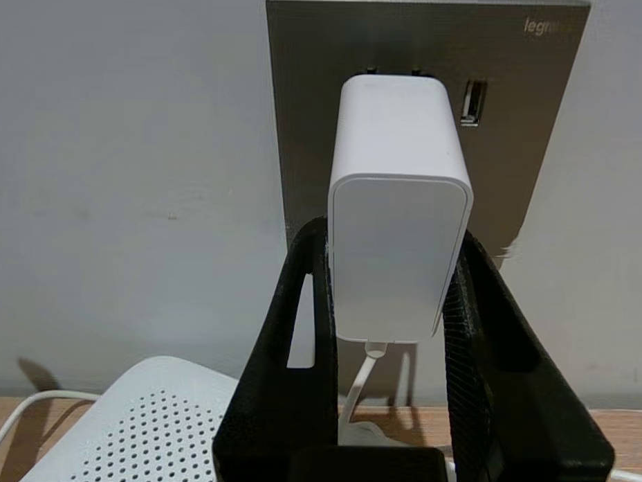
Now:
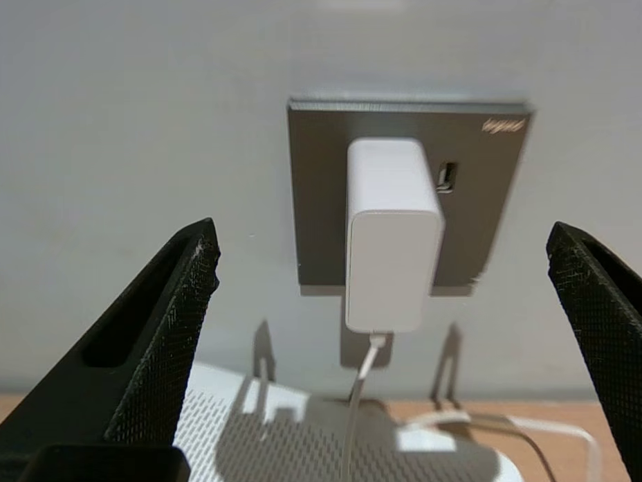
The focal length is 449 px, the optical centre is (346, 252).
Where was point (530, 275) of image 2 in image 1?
[575, 242]
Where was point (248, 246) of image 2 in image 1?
[224, 205]
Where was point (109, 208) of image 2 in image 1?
[49, 153]
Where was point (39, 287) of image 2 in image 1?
out of view
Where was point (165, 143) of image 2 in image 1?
[112, 61]
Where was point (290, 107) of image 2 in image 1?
out of view
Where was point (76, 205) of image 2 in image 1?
[6, 148]
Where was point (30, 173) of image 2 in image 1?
out of view
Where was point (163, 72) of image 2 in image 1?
out of view
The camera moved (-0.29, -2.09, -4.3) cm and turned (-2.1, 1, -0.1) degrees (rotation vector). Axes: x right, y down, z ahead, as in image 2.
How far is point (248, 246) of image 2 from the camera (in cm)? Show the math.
In image 1: (224, 205)
Lens distortion: small
Corrected for the turn = (224, 205) rotated by (2.1, -1, 0.1) degrees = (215, 188)
Disparity in y = 188 - 246 = -58 px
Pixels from centre = 188 - 252 = -64 px
Depth = (focal length * move down - pixels from centre * move ahead) / disparity = (449 * (-2.09) - (-64) * (-4.3)) / (-58) = (-938.41 - 275.2) / (-58) = -1213.61 / (-58) = 20.9 cm
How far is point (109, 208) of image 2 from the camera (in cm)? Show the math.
In image 1: (49, 153)
Lens distortion: small
Corrected for the turn = (49, 153) rotated by (2.1, -1, 0.1) degrees = (35, 134)
Disparity in x = 35 - 109 = -74 px
Pixels from centre = 35 - 346 = -311 px
Depth = (focal length * move right - pixels from centre * move ahead) / disparity = (449 * (-0.29) - (-311) * (-4.3)) / (-74) = (-130.21 - 1337.3) / (-74) = -1467.51 / (-74) = 19.8 cm
